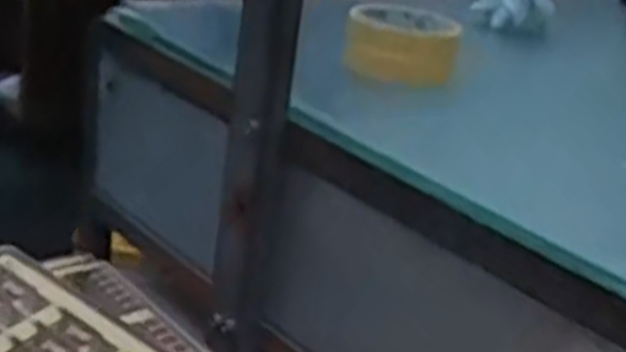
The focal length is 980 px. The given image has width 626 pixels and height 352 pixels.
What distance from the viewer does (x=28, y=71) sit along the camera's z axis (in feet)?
6.672

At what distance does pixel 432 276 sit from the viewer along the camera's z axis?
56.3cm

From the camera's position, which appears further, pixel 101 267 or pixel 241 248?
pixel 101 267

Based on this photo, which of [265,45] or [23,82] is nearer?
[265,45]

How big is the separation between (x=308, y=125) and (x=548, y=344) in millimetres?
206

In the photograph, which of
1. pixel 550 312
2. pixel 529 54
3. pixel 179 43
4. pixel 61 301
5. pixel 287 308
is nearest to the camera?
pixel 61 301

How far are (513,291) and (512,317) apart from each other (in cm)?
1.5

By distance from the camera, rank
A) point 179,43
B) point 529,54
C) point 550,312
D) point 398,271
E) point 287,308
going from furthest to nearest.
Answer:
point 529,54
point 179,43
point 287,308
point 398,271
point 550,312

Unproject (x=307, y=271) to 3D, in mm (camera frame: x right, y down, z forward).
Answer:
(-4, 62, 638)

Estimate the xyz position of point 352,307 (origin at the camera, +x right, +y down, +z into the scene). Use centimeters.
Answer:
(2.5, 8.3, 61.5)

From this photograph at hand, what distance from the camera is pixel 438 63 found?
74.2cm

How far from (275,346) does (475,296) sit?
0.193 meters

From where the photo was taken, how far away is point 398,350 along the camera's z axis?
59.4 cm

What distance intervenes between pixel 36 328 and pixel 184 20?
0.393 m

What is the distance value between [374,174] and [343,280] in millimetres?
78

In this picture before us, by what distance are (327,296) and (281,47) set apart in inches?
6.35

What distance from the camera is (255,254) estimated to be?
2.199ft

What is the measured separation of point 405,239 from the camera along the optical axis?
575 millimetres

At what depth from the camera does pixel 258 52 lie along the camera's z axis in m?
0.628

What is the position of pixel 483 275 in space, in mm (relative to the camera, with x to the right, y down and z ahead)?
(93, 54, 533)

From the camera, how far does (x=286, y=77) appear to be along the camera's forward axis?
2.048ft

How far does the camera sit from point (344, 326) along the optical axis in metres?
0.623

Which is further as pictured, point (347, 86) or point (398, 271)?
point (347, 86)
